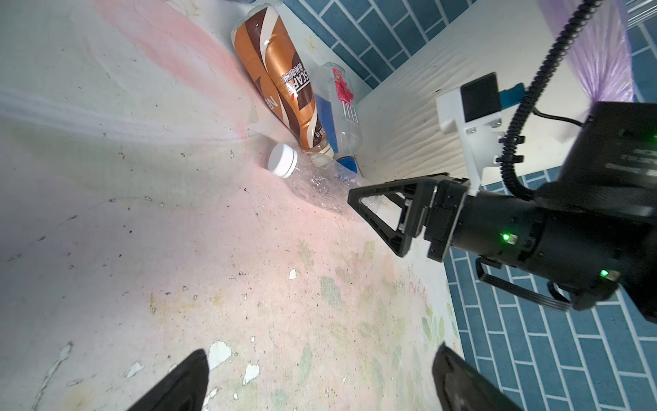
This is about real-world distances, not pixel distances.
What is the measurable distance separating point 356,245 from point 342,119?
17.4cm

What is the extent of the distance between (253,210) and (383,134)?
0.25 metres

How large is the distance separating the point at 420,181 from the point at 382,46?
0.47 metres

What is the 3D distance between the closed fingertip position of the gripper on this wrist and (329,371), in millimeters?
206

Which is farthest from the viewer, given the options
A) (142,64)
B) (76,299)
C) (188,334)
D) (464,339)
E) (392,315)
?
(464,339)

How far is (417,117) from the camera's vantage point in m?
0.34

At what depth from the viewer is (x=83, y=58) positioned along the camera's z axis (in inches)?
6.73

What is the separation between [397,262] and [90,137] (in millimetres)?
443

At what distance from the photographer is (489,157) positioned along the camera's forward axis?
185 millimetres

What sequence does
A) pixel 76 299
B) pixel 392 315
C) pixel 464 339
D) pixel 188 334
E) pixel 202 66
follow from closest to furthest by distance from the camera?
1. pixel 76 299
2. pixel 188 334
3. pixel 202 66
4. pixel 392 315
5. pixel 464 339

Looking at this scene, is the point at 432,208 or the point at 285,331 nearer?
the point at 432,208

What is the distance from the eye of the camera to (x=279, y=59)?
0.24 meters

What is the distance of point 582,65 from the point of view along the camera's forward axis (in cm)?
22.8

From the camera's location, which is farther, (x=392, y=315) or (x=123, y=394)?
(x=392, y=315)

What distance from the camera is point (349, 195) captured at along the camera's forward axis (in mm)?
217

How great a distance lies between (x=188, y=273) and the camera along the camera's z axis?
0.19m

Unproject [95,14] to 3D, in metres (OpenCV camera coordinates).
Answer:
(-0.177, -0.156, 0.183)

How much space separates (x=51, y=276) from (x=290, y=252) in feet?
0.59

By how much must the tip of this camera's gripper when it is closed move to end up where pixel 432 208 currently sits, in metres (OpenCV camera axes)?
(0.087, -0.062, 0.082)

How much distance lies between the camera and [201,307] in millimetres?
189

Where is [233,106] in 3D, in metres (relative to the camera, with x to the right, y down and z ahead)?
(-0.096, -0.122, 0.256)

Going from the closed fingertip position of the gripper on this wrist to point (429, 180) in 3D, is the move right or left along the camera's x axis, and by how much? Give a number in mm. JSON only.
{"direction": "right", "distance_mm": 83}

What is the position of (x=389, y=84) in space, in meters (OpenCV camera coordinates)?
(0.115, -0.214, 0.378)

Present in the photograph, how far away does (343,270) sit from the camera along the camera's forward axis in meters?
0.33

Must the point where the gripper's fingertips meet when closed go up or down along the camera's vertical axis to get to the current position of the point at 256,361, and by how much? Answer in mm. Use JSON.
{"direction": "down", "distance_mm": 66}

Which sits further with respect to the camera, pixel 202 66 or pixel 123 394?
pixel 202 66

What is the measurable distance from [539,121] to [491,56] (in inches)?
3.55
